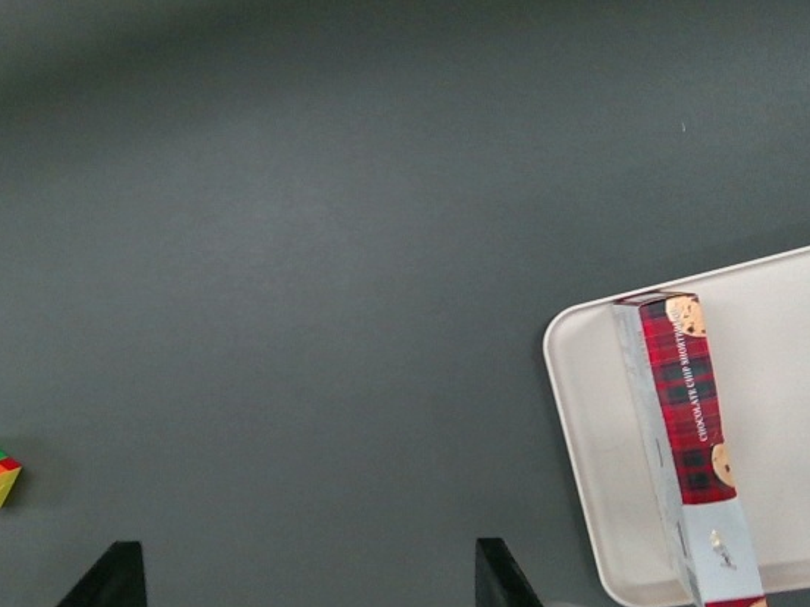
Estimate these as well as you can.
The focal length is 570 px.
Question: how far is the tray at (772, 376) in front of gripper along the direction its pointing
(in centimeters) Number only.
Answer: 27.5

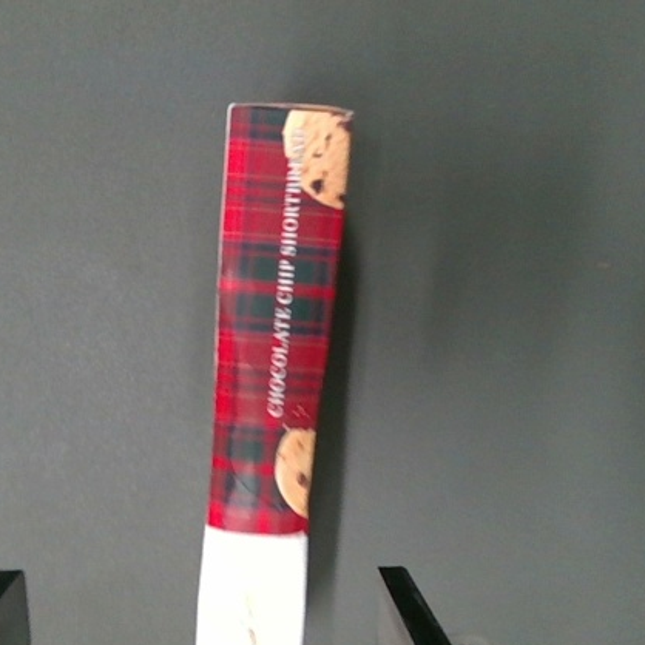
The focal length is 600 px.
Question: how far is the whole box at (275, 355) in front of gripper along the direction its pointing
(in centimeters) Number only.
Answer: 4.4

